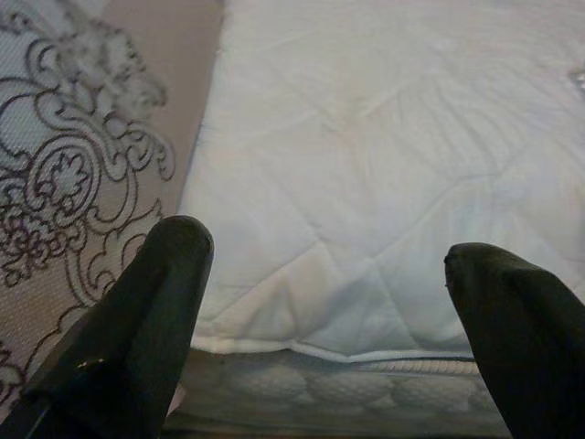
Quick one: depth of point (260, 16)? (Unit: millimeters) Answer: 386 millimetres
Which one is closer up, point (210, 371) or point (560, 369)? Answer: point (560, 369)
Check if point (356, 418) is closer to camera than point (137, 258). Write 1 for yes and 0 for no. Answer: 0
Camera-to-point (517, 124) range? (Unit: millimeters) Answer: 315 millimetres
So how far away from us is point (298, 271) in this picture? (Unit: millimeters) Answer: 235 millimetres
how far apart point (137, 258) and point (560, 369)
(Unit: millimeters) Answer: 80 millimetres
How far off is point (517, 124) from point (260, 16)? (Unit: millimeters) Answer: 270 millimetres
